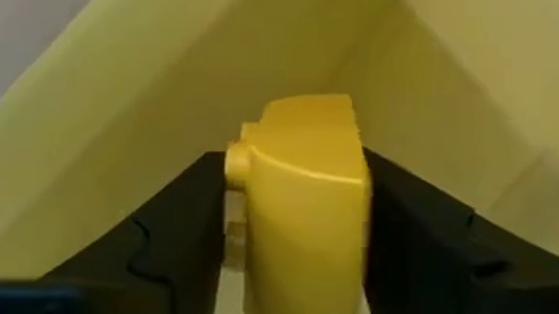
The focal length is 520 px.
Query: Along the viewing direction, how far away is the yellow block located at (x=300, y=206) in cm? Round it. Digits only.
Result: 8
